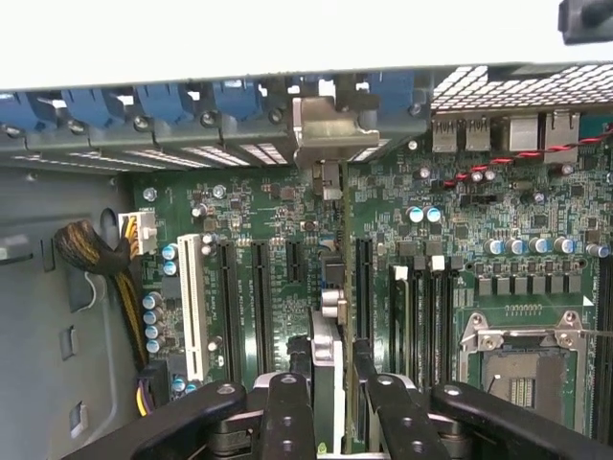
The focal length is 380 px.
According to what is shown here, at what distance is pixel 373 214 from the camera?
8.72 inches

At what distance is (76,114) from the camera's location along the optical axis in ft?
0.334

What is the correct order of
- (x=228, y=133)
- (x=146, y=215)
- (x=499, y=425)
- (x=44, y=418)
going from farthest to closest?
(x=146, y=215)
(x=44, y=418)
(x=228, y=133)
(x=499, y=425)

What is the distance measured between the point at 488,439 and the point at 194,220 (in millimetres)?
183

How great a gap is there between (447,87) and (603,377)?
0.208 meters

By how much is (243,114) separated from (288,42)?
3.7cm

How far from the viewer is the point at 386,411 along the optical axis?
8.9cm

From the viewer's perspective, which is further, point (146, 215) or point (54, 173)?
point (146, 215)

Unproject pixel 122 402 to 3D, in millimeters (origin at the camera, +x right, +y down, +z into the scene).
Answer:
(-106, 97, 216)

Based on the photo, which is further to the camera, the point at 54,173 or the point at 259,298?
the point at 259,298

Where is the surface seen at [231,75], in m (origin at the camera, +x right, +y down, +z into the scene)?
(-0.014, -0.030, 0.071)

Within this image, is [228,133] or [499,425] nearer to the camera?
[499,425]

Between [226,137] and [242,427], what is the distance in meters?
0.081

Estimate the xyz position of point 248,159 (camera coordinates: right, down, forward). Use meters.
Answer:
(-0.027, -0.035, 0.178)

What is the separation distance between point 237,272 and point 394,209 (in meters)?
0.100

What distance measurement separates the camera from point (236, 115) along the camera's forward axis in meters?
0.104

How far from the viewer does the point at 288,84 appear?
0.360 feet

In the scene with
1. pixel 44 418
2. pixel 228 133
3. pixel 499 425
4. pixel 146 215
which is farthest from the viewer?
pixel 146 215

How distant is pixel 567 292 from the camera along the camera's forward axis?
8.55 inches

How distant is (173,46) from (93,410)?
0.193 meters

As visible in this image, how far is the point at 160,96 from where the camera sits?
99 mm

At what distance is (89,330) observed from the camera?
190 mm

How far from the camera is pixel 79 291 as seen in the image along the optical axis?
18.1 centimetres
